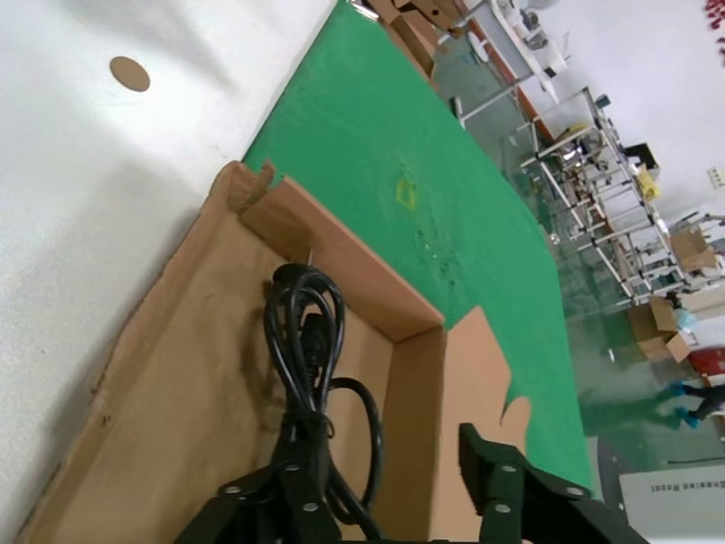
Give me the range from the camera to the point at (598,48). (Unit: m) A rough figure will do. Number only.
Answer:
3.86
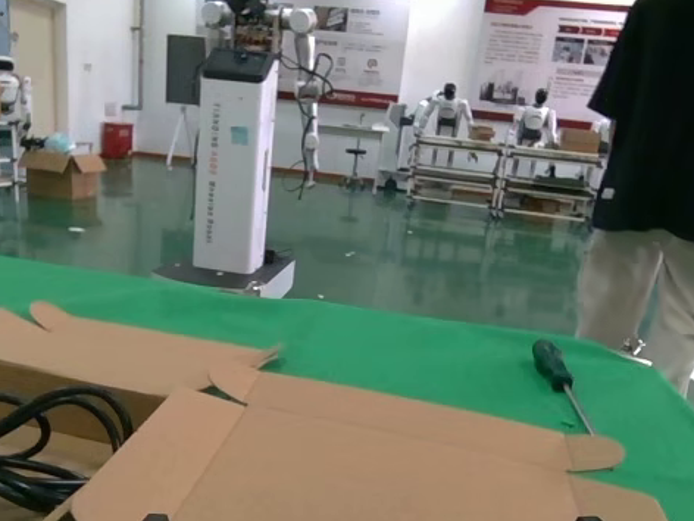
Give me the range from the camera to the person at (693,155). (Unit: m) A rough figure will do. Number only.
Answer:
1.44
